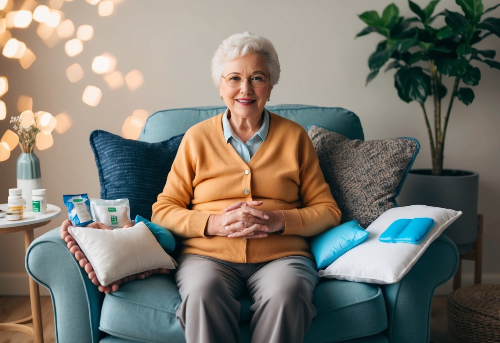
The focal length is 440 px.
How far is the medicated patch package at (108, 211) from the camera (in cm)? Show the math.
Edge pixels: (91, 213), (130, 213)
True size ≈ 13.7 cm
Size in the image = 130 - 91 = 39 px
Depth = focal length * true size / size in the image = 440 * 13.7 / 39 = 154.6 cm
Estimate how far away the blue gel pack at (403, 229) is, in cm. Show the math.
Edge pixels: (378, 239), (435, 222)
True size ≈ 18.5 cm
Size in the image = sqrt((435 - 378)^2 + (239 - 222)^2) = 59 px
Depth = focal length * true size / size in the image = 440 * 18.5 / 59 = 138.0 cm
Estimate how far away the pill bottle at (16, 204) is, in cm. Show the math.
Edge pixels: (17, 188), (13, 220)
True size ≈ 13.4 cm
Size in the image = sqrt((17 - 13)^2 + (220 - 188)^2) = 32 px
Depth = focal length * true size / size in the image = 440 * 13.4 / 32 = 184.2 cm
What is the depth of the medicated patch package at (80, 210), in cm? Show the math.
Edge pixels: (75, 194), (81, 226)
True size ≈ 11.6 cm
Size in the image = sqrt((81 - 75)^2 + (226 - 194)^2) = 33 px
Depth = focal length * true size / size in the image = 440 * 11.6 / 33 = 154.7 cm
